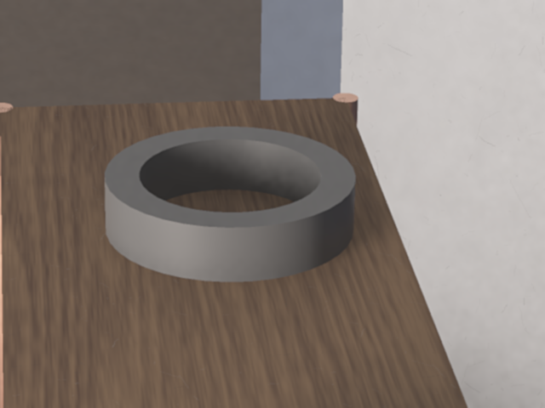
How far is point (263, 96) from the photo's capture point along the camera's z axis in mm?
4052

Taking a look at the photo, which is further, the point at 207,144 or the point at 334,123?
the point at 334,123

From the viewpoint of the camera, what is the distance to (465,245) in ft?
6.86

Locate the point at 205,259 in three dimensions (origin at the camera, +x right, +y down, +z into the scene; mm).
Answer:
(-27, 22, 876)

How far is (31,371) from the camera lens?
81.0 cm

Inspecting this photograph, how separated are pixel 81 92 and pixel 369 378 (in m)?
3.35

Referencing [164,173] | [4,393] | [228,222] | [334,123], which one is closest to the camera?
[4,393]

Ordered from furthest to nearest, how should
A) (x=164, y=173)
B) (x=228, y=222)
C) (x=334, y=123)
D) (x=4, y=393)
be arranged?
(x=334, y=123)
(x=164, y=173)
(x=228, y=222)
(x=4, y=393)

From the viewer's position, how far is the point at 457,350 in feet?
7.02

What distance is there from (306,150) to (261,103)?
117 millimetres

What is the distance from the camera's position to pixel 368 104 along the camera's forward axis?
2134 millimetres

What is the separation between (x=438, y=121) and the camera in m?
2.07

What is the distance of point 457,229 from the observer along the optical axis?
2092 millimetres

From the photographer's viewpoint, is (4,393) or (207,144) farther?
(207,144)

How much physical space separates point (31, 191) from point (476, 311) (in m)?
1.19

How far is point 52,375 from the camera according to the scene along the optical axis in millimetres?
808

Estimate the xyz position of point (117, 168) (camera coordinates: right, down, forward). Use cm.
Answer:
(-6.5, -1.5, 92.1)

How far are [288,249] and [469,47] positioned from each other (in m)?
1.16

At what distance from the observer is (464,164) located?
206.1cm

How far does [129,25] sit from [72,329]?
364.9 cm

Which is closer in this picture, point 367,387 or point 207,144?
point 367,387

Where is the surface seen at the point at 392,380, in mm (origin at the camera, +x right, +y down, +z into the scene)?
(44, 65, 808)

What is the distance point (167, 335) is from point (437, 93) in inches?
49.15
